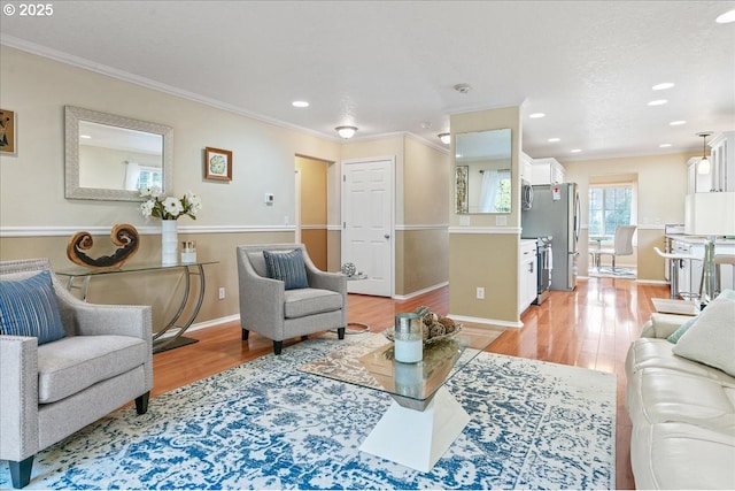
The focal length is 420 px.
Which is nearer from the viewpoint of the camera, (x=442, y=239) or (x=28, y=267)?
(x=28, y=267)

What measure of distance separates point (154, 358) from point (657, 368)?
3.30 meters

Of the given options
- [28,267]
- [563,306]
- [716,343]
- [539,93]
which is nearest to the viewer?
[716,343]

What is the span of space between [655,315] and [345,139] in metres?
4.61

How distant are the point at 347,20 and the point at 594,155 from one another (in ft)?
21.6

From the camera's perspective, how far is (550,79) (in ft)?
11.8

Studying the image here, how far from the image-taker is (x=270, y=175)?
4930 millimetres

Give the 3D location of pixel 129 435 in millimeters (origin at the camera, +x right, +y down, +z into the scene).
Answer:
(-1183, 940, 2082)

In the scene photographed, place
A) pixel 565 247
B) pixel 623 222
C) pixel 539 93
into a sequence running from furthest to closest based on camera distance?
pixel 623 222 > pixel 565 247 > pixel 539 93

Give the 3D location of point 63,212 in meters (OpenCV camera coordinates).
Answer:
(-2.29, -0.25, 3.16)

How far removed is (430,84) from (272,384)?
2779 mm

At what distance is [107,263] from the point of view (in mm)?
3080

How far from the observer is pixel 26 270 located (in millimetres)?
2307

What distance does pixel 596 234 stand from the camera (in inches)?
412

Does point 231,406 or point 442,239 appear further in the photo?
point 442,239

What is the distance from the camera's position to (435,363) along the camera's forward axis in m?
1.92

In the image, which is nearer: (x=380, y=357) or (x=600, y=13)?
(x=380, y=357)

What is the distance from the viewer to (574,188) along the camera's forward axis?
254 inches

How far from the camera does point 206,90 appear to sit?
388 centimetres

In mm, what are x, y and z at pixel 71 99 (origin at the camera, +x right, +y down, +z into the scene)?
(-2236, -1103, 3172)

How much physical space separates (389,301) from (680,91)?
3848 mm

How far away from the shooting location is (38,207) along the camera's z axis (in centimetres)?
302

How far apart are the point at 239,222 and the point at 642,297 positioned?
18.3ft
